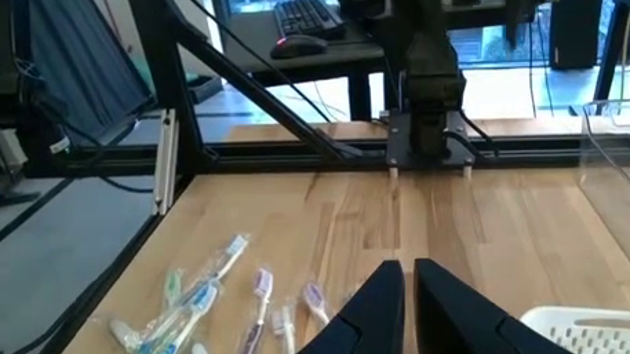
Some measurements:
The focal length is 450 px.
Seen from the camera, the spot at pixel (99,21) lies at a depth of 308.2 centimeters.
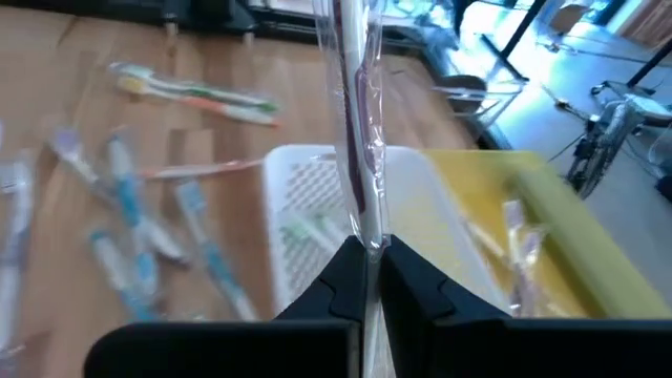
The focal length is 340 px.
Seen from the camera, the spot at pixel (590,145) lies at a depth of 163.0 centimeters.
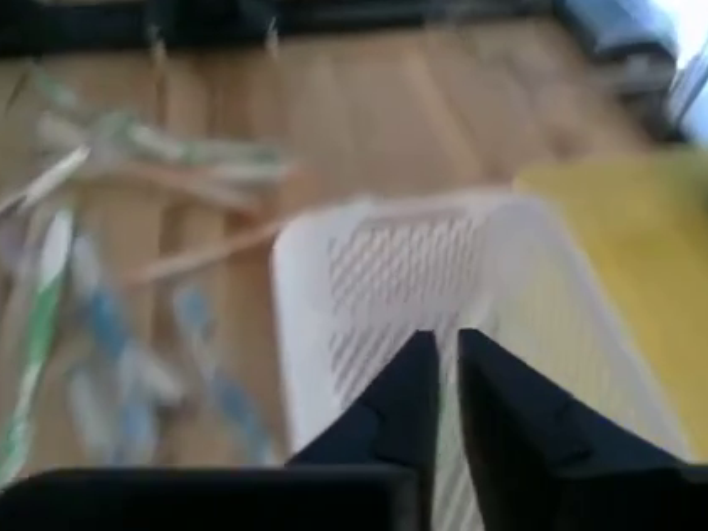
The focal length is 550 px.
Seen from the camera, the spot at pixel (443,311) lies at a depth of 33.8 centimeters.
